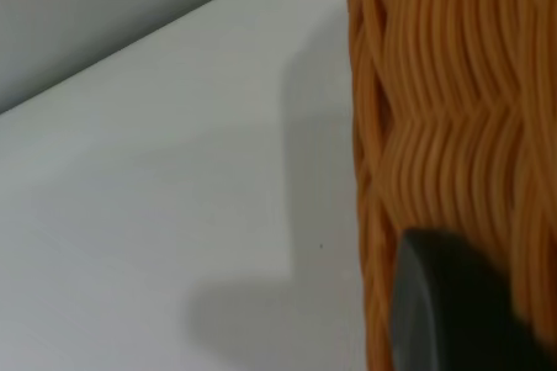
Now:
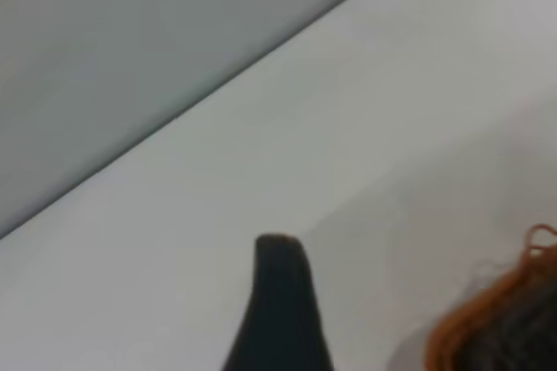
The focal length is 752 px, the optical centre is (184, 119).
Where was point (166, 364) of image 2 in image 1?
out of view
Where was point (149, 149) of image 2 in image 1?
[191, 24]
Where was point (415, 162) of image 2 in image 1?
out of view
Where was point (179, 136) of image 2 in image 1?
[241, 8]
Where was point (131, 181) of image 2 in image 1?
[155, 72]
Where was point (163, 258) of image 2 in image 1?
[186, 201]
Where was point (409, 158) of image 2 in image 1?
out of view
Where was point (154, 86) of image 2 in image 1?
out of view
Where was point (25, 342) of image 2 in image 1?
out of view
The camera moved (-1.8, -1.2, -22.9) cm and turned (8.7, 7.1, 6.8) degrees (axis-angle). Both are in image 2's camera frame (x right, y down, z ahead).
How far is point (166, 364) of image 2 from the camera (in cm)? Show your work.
Match in image 1: out of view, so can't triangulate
Depth ≈ 53.4 cm
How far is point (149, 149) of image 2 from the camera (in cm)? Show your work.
Match in image 1: (191, 24)
Lens distortion: small
Corrected for the turn = (191, 24) rotated by (-8.7, -7.1, -6.8) degrees = (93, 144)
Parallax in x = 93 − 149 = -56 px
Pixels from centre = 93 − 184 = -91 px
Depth = (focal length × move right − pixels from centre × move ahead) ÷ parallax = (752 × (-1.8) − (-91) × (-22.9)) ÷ (-56) = (-1353.6 − 2083.9) ÷ (-56) = -3437.5 ÷ (-56) = 61.4 cm
